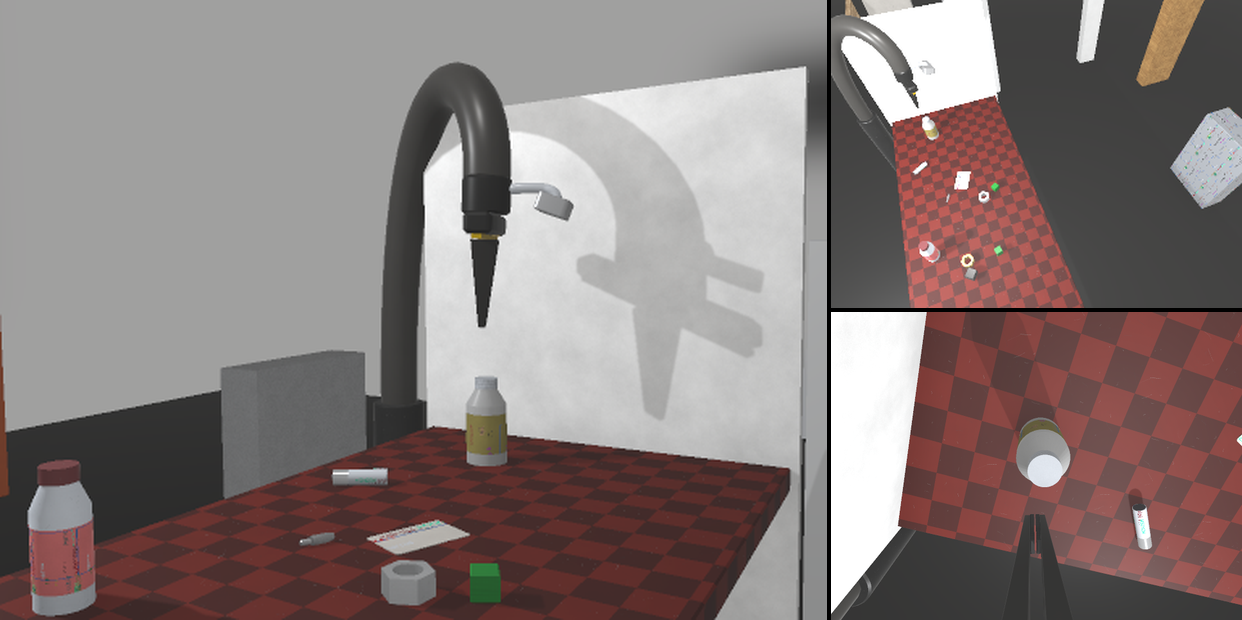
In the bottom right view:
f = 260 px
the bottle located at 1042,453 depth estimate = 22.4 centimeters
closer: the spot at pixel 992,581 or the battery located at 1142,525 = the battery located at 1142,525
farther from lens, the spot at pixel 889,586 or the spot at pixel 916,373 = the spot at pixel 889,586
